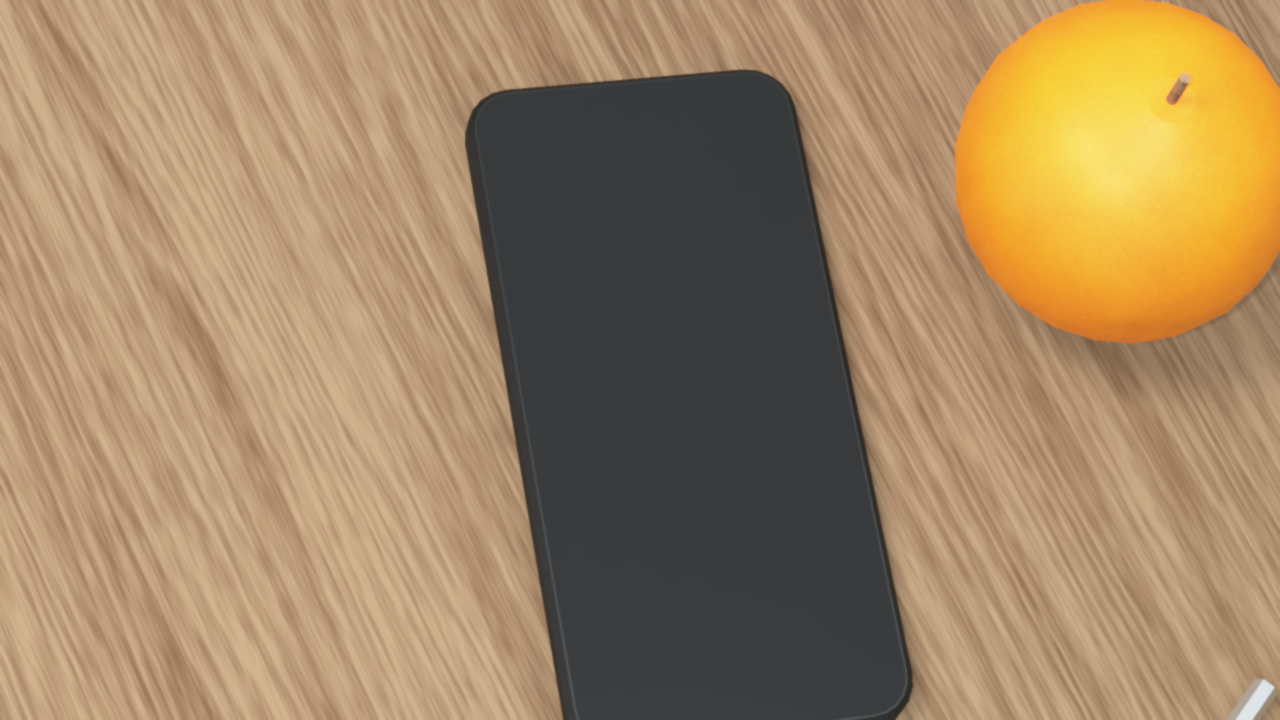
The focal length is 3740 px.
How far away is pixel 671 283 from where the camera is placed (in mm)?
828

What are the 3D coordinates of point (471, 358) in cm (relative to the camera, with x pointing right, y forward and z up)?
(-3.7, 82.3, 0.0)

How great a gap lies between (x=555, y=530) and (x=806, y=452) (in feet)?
0.194

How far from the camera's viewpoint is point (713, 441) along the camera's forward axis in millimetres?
815

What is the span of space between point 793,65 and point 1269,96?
11.6 centimetres

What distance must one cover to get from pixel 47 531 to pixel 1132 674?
0.776 ft

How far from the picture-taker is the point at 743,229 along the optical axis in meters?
0.836

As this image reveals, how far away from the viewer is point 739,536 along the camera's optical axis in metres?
0.807

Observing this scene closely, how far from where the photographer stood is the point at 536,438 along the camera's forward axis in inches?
31.84

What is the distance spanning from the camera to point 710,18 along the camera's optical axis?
0.865 m

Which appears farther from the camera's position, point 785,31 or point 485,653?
point 785,31

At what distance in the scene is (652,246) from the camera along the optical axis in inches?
32.71

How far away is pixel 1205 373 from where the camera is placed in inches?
33.43

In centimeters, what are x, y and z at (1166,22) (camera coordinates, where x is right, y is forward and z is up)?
(11.4, 80.8, 7.3)

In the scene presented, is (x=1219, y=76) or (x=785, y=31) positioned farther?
(x=785, y=31)

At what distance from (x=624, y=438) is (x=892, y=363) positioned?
0.221 ft

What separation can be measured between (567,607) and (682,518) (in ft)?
0.108

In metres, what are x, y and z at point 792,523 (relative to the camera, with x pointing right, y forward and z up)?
(0.033, 0.810, -0.035)

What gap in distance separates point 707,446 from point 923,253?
7.5 centimetres

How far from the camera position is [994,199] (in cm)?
80.6
